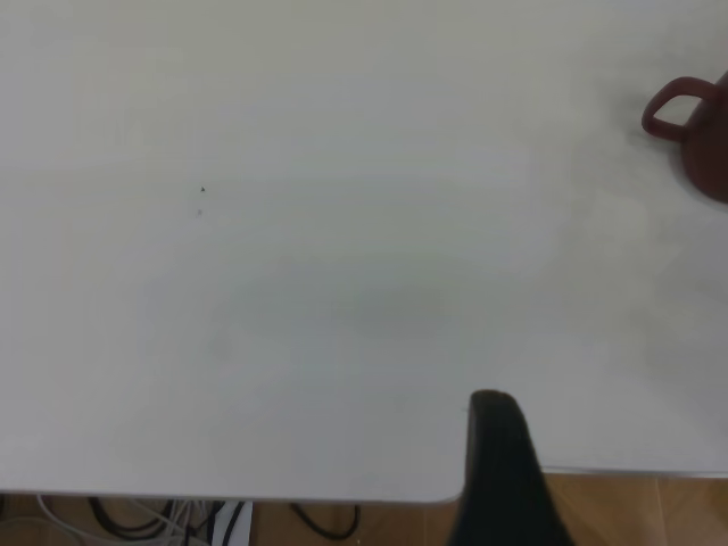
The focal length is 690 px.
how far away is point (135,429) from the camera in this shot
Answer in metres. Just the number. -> 0.484
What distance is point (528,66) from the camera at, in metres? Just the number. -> 0.609
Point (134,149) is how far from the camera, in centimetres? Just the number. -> 57.7
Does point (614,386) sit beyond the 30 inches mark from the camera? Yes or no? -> no
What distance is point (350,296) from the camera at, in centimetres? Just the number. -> 52.3
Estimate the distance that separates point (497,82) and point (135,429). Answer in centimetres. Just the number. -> 40.3
